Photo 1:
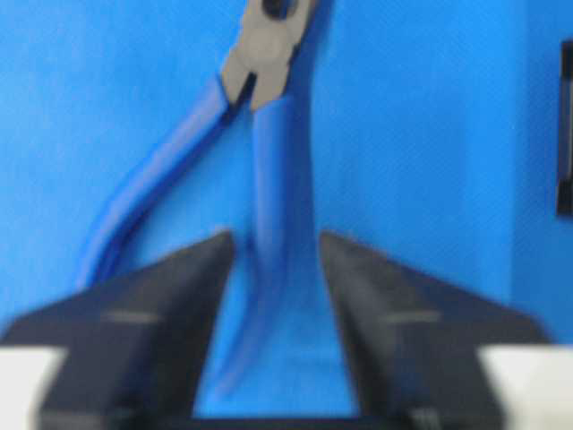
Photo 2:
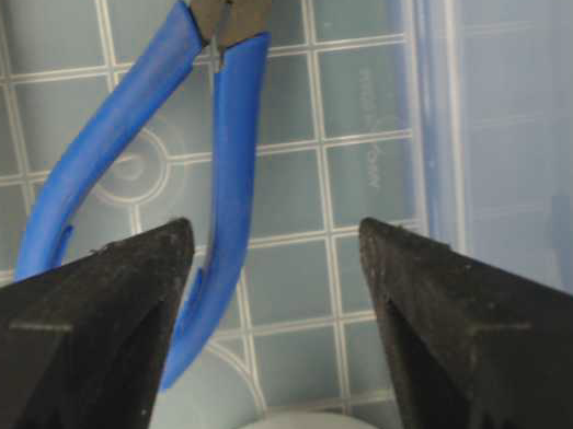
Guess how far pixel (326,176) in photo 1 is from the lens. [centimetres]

15.7

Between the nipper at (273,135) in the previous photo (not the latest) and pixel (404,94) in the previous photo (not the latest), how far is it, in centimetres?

3.6

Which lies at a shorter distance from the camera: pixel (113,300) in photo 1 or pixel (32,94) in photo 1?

pixel (113,300) in photo 1

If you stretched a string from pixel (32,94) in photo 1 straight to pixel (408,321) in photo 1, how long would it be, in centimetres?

12.1

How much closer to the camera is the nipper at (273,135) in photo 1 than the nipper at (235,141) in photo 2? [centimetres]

2.7

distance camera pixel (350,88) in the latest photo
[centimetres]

18.9

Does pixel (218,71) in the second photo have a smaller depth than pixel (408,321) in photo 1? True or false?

false

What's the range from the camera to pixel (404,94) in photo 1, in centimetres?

15.1

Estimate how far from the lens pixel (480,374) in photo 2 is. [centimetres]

8.8

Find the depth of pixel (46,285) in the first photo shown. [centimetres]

16.7

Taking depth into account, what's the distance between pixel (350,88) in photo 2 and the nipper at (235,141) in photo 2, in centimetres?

3.8

